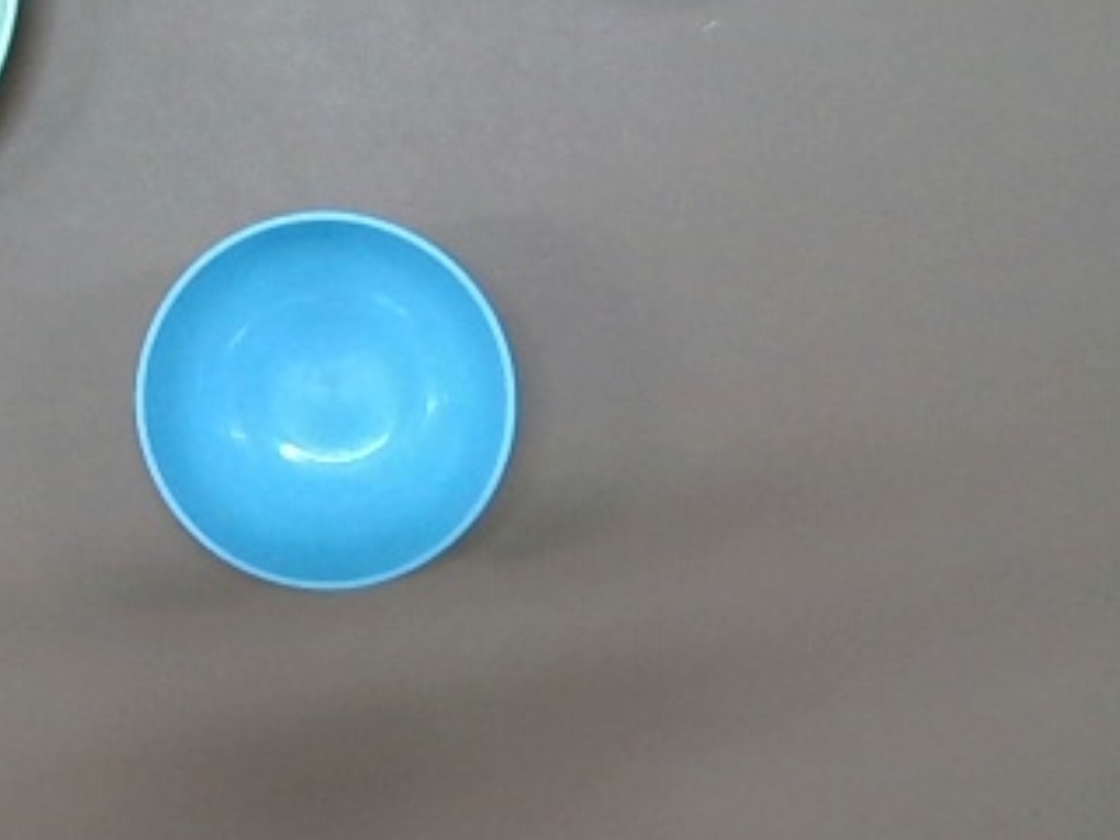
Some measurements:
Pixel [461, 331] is 3.8 cm above the tabletop.
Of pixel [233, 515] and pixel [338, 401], pixel [338, 401] is lower.
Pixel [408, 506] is 3.3 cm above the tabletop.
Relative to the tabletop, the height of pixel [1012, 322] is 0.0 cm.
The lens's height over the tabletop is 53.6 cm.
